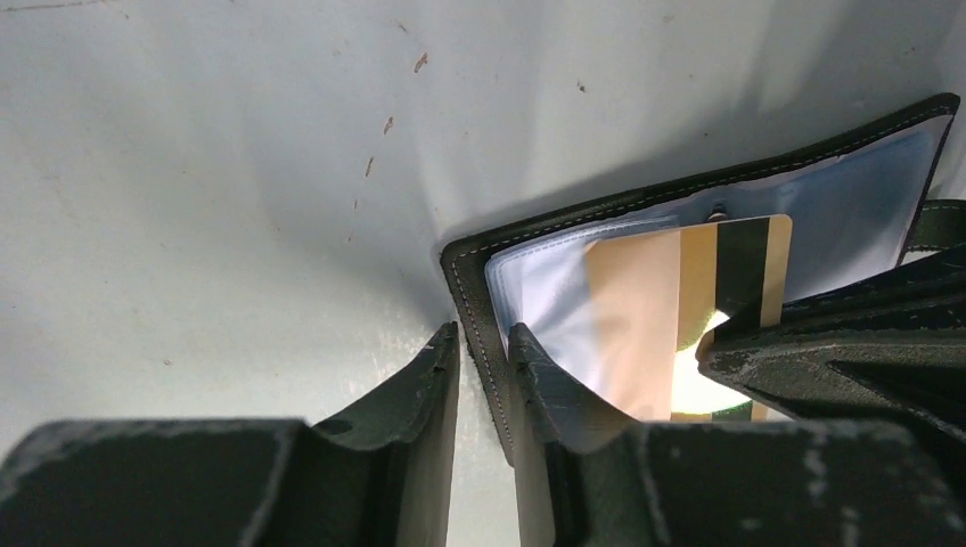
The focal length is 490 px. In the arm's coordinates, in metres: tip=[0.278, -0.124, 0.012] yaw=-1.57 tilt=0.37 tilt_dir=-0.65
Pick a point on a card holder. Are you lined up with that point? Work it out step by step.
Card holder: pixel (755, 187)
Where the gripper would land: (481, 336)
Error right in the picture ≈ 0.079 m
Error up in the picture ≈ 0.042 m
Picture right, in the arm's axes = (cos(yaw), sin(yaw)) = (cos(-1.57), sin(-1.57)) = (0.001, -1.000)
Picture up, in the arm's axes = (-sin(yaw), cos(yaw)) = (1.000, 0.001)
Move = error right * picture right + error up * picture up = 0.079 * (0.001, -1.000) + 0.042 * (1.000, 0.001) = (0.042, -0.079) m
New position = tip + move = (0.278, -0.124) + (0.042, -0.079) = (0.320, -0.203) m
Distance to move = sqrt(0.042^2 + (-0.079)^2) = 0.089 m
Lined up (within 0.02 m)? 0.089 >= 0.02, so no
